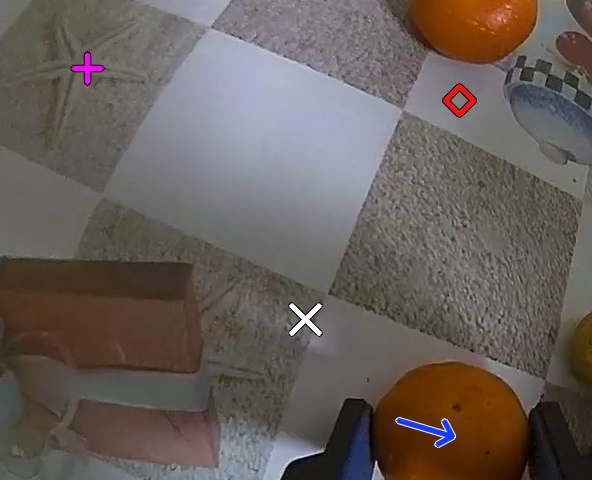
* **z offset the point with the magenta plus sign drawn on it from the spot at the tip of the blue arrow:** 4.6 centimetres.
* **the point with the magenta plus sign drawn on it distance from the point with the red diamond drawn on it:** 11.4 centimetres.
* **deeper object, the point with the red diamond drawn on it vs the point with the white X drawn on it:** The point with the red diamond drawn on it.
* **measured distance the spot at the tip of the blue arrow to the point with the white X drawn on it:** 4.7 centimetres.
